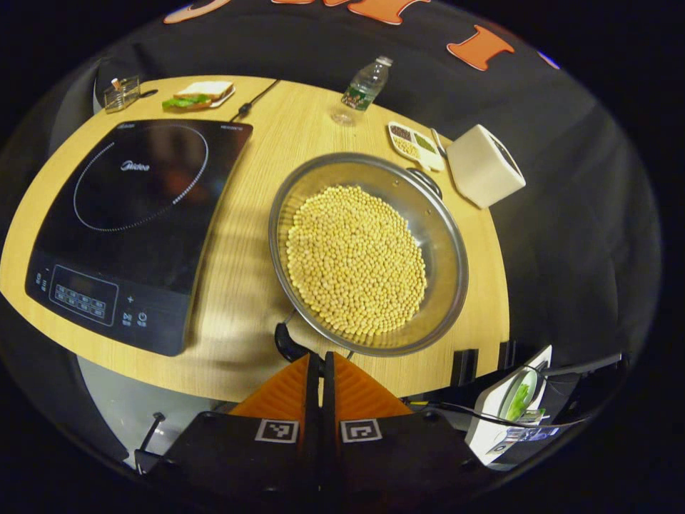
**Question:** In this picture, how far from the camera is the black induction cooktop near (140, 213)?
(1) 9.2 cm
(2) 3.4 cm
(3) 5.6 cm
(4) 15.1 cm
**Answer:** 4

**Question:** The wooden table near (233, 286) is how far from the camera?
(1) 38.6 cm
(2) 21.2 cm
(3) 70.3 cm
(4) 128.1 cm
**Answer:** 2

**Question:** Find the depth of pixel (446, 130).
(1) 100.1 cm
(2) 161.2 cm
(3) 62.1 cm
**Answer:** 3

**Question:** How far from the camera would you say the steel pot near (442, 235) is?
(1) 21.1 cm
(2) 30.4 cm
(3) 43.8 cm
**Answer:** 2

